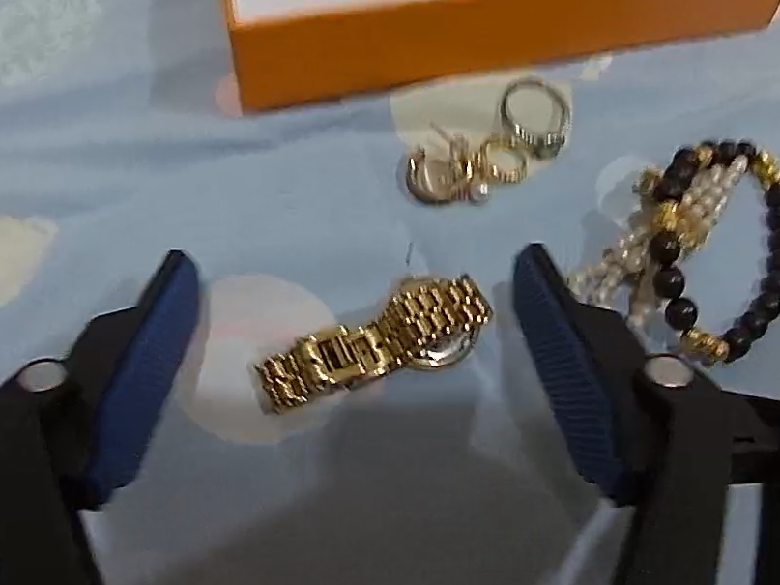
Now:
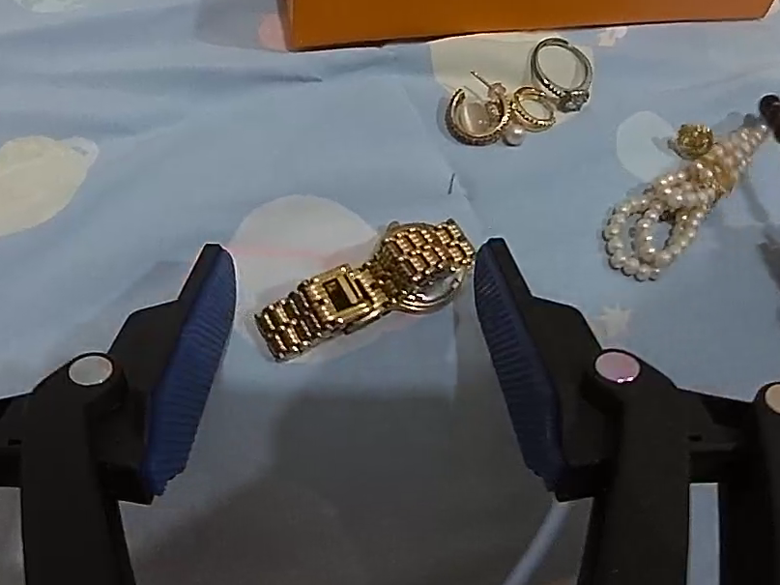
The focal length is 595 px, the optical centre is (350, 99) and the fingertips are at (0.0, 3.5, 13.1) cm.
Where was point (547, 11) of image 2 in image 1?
[523, 46]
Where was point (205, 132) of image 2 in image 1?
[158, 208]
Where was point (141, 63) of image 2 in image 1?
[98, 136]
